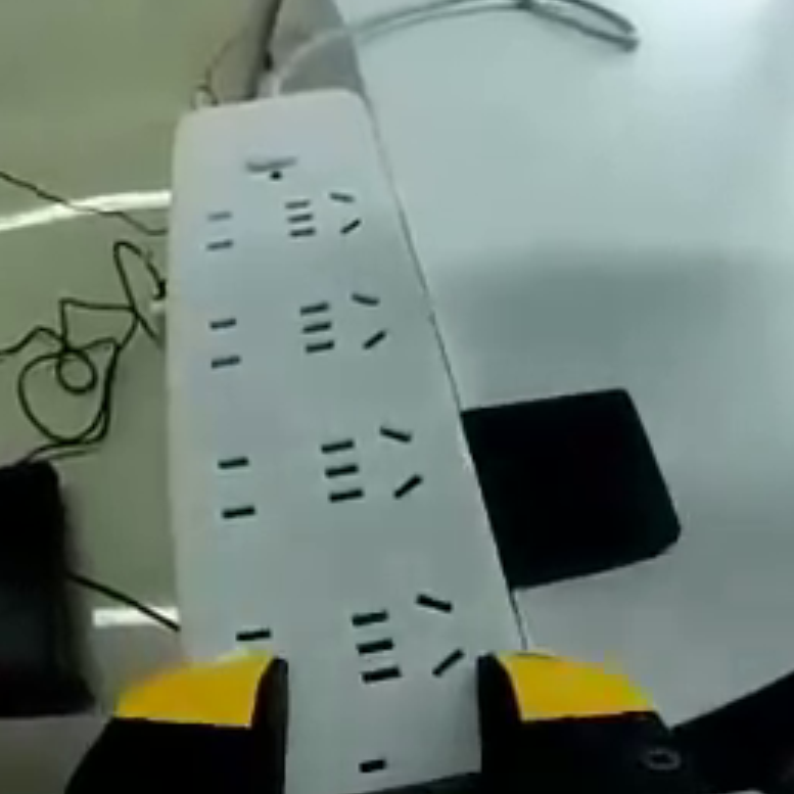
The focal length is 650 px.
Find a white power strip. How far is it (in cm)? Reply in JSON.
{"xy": [338, 553], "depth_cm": 13.8}
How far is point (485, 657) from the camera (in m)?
0.120
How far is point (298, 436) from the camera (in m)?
0.154
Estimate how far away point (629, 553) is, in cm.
15.4
